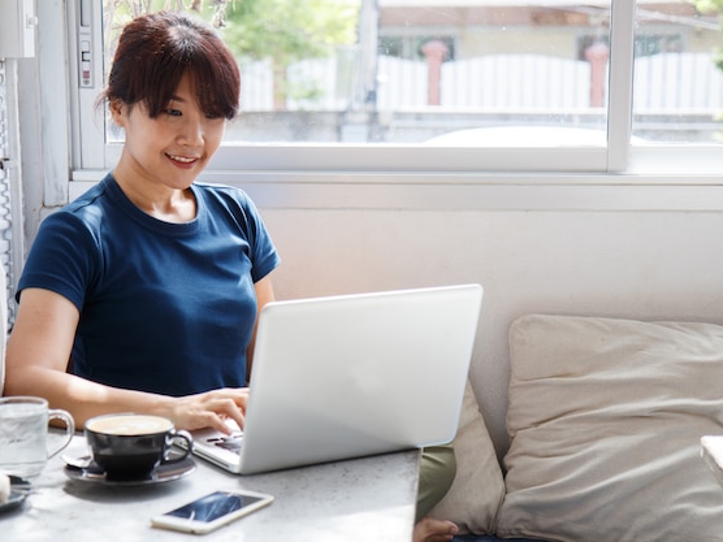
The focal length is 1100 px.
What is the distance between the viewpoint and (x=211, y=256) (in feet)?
6.42

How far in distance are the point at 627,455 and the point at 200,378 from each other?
89 centimetres

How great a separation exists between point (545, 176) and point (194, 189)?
2.72 ft

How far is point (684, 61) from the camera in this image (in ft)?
8.20

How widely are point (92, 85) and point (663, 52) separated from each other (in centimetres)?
133

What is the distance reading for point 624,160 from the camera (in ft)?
8.17

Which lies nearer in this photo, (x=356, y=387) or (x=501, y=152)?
(x=356, y=387)

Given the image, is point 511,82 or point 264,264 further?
point 511,82

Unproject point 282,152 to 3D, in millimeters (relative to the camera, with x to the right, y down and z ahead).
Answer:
(-184, -277, 2574)

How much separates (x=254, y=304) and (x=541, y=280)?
0.77 metres

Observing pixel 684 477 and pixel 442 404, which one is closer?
pixel 442 404

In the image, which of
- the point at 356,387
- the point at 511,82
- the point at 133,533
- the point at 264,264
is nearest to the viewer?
the point at 133,533

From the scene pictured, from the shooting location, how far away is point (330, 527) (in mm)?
1215

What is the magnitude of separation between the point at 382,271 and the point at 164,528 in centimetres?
138

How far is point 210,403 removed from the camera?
153 centimetres

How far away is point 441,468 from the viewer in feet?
7.21

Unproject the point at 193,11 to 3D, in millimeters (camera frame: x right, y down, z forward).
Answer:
(-400, -618, 2616)

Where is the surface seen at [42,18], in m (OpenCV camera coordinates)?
(-0.74, -0.59, 2.56)

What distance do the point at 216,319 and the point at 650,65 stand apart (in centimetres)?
122

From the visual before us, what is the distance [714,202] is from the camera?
7.96ft

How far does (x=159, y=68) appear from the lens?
192cm

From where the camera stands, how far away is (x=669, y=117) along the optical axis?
253cm

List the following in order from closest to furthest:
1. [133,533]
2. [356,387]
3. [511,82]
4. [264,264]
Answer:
[133,533] → [356,387] → [264,264] → [511,82]
